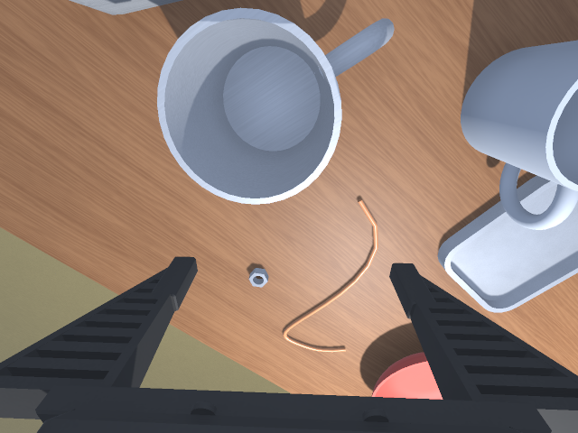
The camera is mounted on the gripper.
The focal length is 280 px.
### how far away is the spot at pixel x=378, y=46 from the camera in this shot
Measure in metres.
Roughly 0.118 metres from the viewpoint.

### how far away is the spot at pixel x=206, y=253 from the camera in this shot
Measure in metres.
Roughly 0.269 metres from the viewpoint.

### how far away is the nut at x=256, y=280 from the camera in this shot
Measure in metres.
Roughly 0.276 metres from the viewpoint.

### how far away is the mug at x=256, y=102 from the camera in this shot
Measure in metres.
Roughly 0.204 metres from the viewpoint.

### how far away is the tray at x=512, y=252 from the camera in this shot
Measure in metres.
Roughly 0.251 metres from the viewpoint.

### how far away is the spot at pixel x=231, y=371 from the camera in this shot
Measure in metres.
Roughly 1.276 metres from the viewpoint.

